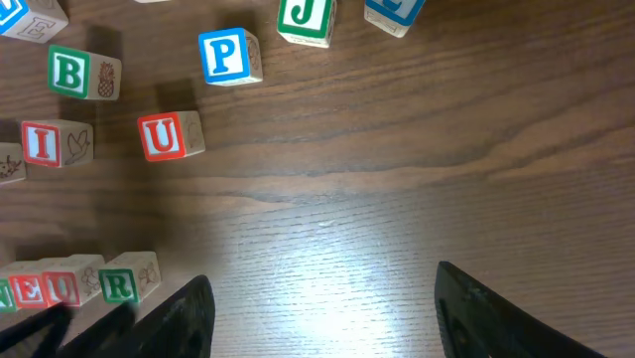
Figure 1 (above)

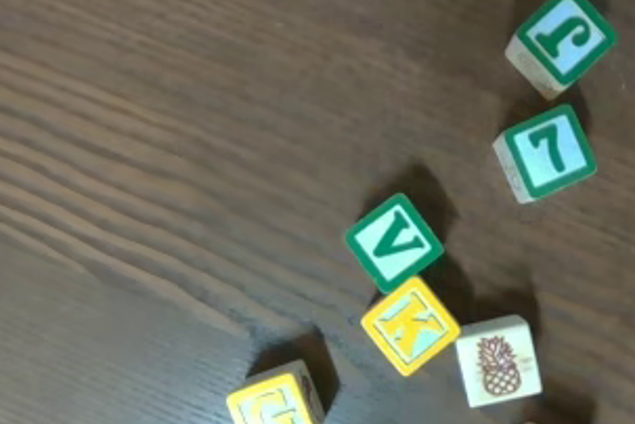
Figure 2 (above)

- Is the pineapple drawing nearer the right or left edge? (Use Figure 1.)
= left
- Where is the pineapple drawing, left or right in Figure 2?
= right
